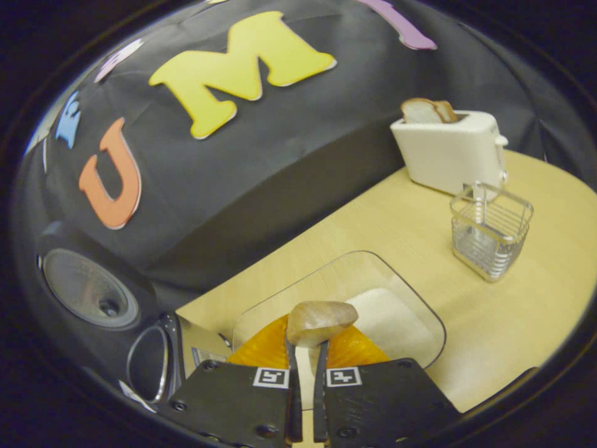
hey which is further back, the spot at (325, 377) or the white toaster seen at (449, 152)
white toaster seen at (449, 152)
hey which is further back, the spot at (291, 170) or the spot at (285, 121)
spot at (291, 170)
hey which is further back, the spot at (170, 155) or the spot at (188, 227)
spot at (188, 227)
